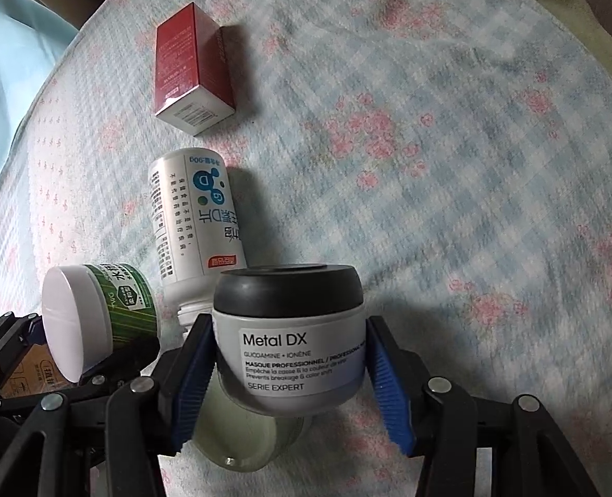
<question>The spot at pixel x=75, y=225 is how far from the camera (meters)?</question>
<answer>0.279</answer>
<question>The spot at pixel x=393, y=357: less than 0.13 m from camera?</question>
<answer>yes</answer>
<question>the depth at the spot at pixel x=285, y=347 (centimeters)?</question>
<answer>8.8</answer>
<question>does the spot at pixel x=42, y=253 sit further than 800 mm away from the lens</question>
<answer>no</answer>
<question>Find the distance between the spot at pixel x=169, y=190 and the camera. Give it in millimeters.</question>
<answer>161</answer>
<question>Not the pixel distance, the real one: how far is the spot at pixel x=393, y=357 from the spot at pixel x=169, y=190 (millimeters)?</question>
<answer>140</answer>
